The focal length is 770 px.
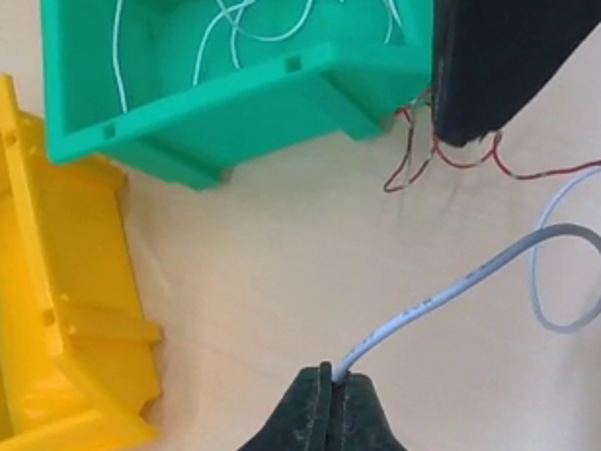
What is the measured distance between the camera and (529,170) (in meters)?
0.33

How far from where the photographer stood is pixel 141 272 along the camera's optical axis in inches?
16.21

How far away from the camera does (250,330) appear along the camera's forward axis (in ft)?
1.23

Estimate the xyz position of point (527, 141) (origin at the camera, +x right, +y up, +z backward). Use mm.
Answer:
(99, 36, -330)

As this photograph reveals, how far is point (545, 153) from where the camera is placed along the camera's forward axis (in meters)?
0.33

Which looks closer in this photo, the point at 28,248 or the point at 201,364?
the point at 28,248

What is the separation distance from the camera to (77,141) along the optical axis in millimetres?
340

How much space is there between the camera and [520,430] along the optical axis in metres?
0.30

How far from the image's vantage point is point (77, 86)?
0.36 metres

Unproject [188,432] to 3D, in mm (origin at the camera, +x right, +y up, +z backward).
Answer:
(-56, -103, -379)

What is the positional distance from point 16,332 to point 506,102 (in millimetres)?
361

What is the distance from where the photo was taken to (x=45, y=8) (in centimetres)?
36.8

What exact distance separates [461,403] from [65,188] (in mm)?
213

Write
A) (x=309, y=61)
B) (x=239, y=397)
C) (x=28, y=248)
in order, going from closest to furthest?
(x=309, y=61)
(x=28, y=248)
(x=239, y=397)

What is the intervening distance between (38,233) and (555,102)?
23.2 centimetres

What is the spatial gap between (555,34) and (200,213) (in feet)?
0.93
